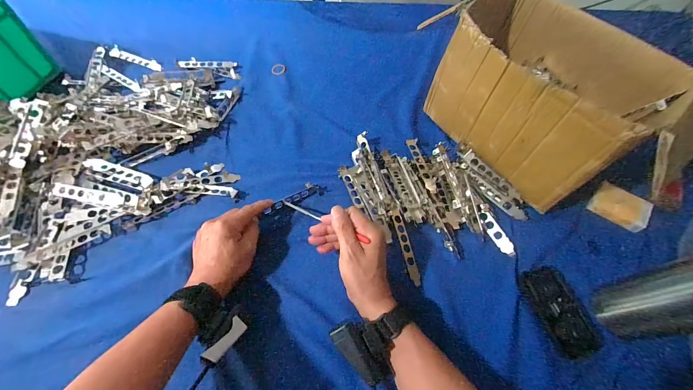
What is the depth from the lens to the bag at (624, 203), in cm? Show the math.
Edges: (592, 196), (648, 224)
True size across the line of sight ≈ 9.9 cm
Size in pixels = √((648 − 592)² + (224 − 196)²) = 63 px
Focal length ≈ 300 px
Distance = focal length × true size ÷ size in pixels = 300 × 9.9 ÷ 63 = 47.1 cm
